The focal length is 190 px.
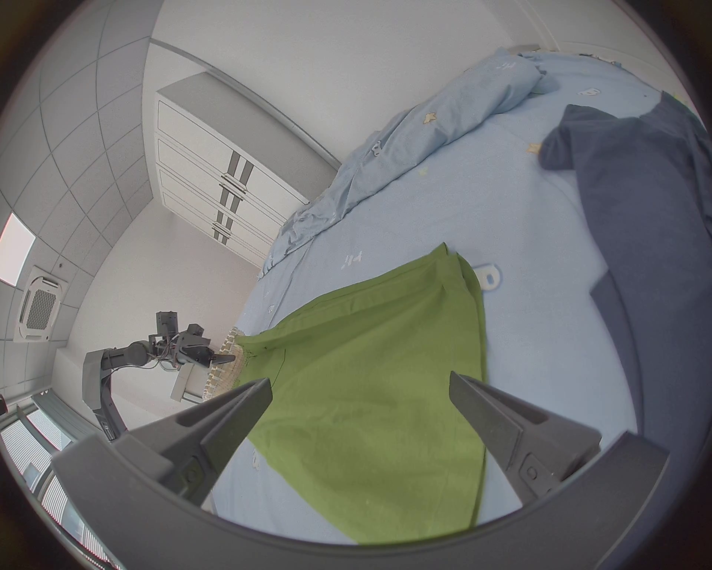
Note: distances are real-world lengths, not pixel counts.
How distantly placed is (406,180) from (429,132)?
4.76 inches

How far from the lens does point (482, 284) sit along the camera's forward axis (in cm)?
14.9

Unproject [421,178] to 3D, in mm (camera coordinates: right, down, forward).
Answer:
(126, -206, 329)

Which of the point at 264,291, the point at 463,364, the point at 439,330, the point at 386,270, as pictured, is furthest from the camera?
the point at 264,291

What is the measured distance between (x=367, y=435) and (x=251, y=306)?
1.015 metres

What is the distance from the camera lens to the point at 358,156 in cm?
60.8

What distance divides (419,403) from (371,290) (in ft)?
0.455

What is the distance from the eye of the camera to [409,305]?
0.192 meters

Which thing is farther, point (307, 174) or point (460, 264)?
point (307, 174)

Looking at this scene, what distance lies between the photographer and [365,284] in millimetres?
272

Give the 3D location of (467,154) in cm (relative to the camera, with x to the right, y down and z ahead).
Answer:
(18.8, -22.3, 25.7)

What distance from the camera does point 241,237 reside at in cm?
192.4

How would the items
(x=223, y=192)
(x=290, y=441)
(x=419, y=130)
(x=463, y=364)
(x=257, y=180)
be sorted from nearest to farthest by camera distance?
1. (x=463, y=364)
2. (x=290, y=441)
3. (x=419, y=130)
4. (x=257, y=180)
5. (x=223, y=192)

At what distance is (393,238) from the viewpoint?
11.47 inches

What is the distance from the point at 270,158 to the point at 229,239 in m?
1.340

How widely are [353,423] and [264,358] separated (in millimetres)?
291

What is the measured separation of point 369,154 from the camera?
1.586 ft

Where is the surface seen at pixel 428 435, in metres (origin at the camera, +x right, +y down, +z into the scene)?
(0.052, 0.107, 0.112)

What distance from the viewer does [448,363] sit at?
0.135 m

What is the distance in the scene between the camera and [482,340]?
12.7 centimetres

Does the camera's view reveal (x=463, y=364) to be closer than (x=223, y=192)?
Yes

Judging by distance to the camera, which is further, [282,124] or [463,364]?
[282,124]

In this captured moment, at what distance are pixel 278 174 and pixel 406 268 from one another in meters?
1.307
